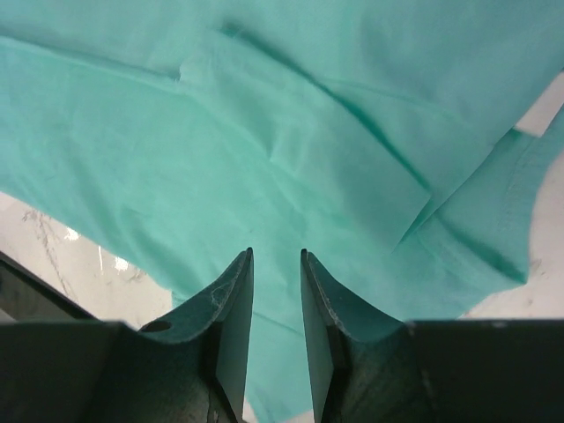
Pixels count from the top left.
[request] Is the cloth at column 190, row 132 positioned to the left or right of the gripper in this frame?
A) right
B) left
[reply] B
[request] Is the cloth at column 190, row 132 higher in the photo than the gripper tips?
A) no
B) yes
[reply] B
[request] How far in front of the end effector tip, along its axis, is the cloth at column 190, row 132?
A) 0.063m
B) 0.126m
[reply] B
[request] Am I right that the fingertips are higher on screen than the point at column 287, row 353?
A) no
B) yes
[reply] B
